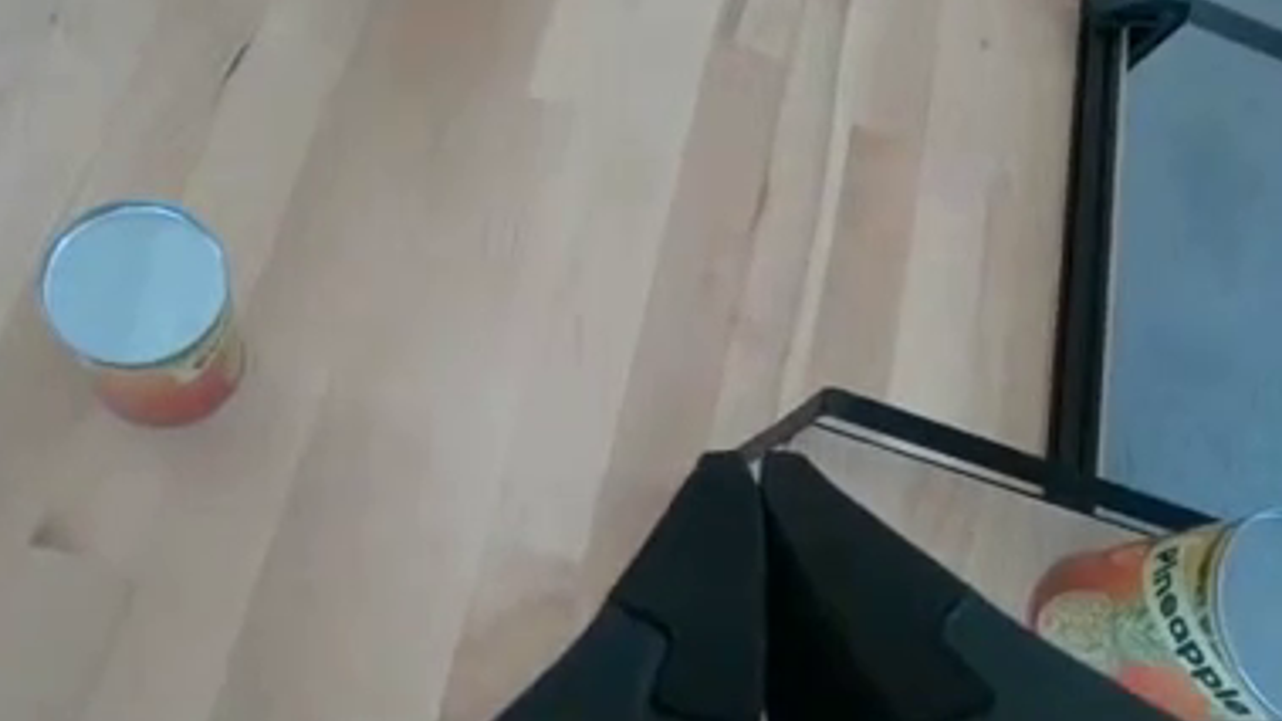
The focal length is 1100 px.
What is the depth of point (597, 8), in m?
0.636
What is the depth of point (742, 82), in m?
0.646
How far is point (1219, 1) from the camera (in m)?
2.017
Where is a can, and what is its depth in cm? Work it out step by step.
Position in the image: (136, 272)
Edges: (78, 360), (226, 259)
Apparent size = sqrt((226 - 78)^2 + (360 - 259)^2) = 179 px
Physical size ≈ 6.5 cm
Distance from the camera = focal length * physical size / apparent size = 1100 * 6.5 / 179 = 39.9 cm
